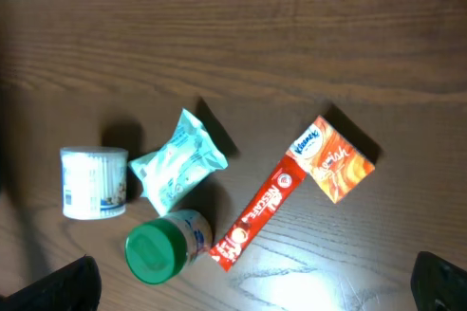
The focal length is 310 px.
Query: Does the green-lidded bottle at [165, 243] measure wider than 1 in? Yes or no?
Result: Yes.
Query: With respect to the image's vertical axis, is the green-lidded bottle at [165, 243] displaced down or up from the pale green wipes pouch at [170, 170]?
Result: Down.
